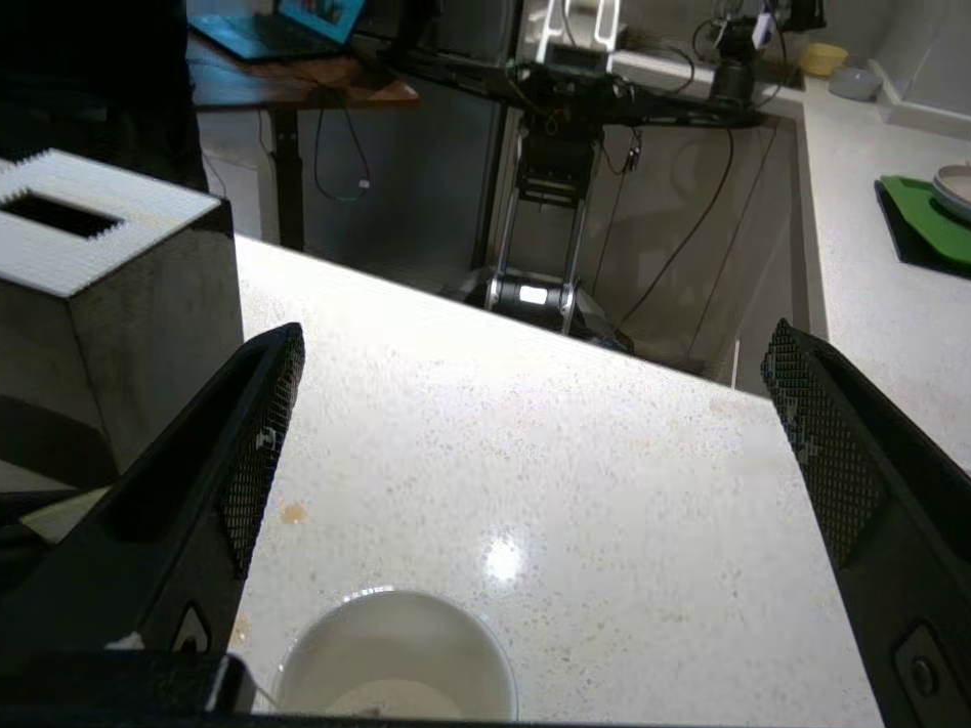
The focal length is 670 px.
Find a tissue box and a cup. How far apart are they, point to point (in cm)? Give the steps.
Tissue box: pixel (50, 297), depth ≈ 31.7 cm
Cup: pixel (395, 661), depth ≈ 26.9 cm
Offset in the image plane ≈ 23.0 cm
Depth offset = 31.7 - 26.9 = 4.8 cm
Distance = sqrt(offset in the image plane^2 + depth offset^2) = sqrt(23.0^2 + 4.8^2) = 23.5 cm
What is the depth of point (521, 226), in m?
1.637
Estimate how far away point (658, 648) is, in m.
0.373
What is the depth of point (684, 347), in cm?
190.3
